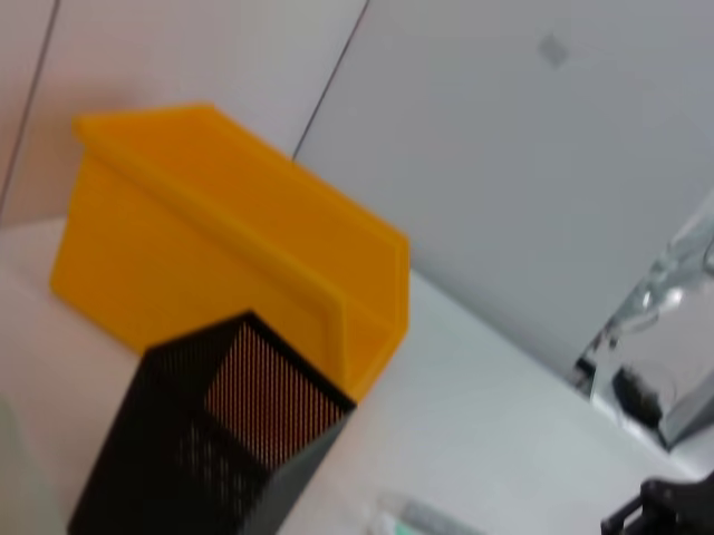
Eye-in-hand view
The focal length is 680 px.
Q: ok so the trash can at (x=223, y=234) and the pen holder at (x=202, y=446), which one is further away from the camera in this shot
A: The trash can, it's more distant.
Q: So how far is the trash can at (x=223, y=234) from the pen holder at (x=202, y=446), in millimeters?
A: About 141 millimeters, straight-line.
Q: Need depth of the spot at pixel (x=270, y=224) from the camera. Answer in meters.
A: Looks like 0.502 meters.
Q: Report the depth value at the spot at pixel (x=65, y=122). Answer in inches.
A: The depth is 18.2 inches.
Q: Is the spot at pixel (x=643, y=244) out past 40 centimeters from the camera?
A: yes
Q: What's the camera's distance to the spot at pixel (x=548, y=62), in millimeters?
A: 686 millimeters or so.
